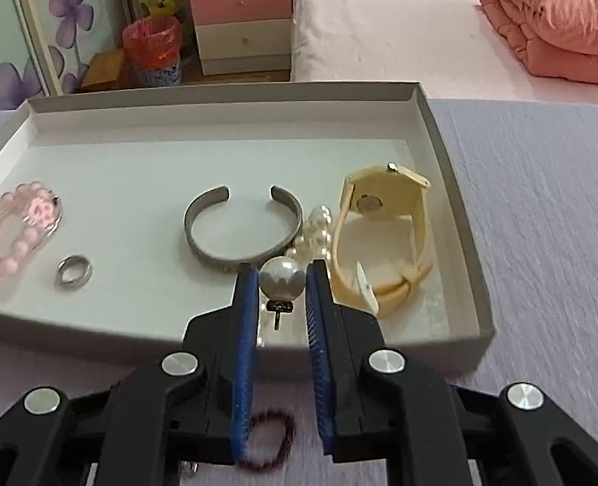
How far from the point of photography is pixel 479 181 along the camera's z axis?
272mm

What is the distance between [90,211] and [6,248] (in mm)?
62

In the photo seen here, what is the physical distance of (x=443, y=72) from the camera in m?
0.965

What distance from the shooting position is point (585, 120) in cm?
31.3

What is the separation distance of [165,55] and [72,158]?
157.9 cm

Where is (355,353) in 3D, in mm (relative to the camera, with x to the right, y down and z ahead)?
(11, 21, 84)

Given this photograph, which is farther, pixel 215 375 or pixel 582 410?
pixel 582 410

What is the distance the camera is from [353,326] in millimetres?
91

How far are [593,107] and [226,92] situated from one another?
0.318m

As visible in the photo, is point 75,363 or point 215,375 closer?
point 215,375

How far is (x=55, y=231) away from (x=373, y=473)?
227mm

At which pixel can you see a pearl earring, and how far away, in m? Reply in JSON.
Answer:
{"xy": [282, 277], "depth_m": 0.126}

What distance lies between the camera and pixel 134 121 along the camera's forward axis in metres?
0.322

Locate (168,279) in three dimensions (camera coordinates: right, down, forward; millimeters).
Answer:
(-68, 21, 230)

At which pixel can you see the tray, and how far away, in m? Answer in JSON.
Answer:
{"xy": [137, 163], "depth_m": 0.298}

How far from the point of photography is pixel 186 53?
1.872 meters

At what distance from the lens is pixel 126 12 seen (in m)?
1.854

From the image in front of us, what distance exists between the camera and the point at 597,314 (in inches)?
7.74

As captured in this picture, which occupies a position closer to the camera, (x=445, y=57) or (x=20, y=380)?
(x=20, y=380)
